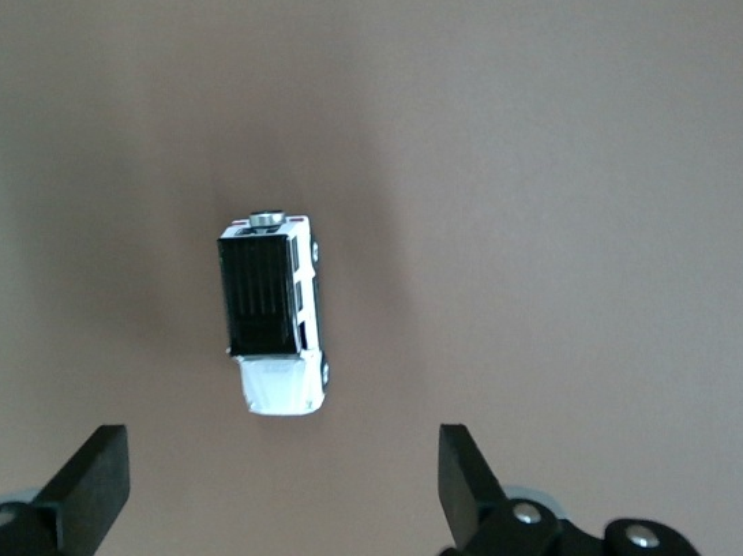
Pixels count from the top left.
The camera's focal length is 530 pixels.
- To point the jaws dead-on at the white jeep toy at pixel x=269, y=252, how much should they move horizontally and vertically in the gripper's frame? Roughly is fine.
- left 0.02 metres, then up 0.04 metres
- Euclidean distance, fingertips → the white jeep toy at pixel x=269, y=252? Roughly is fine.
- 0.14 metres
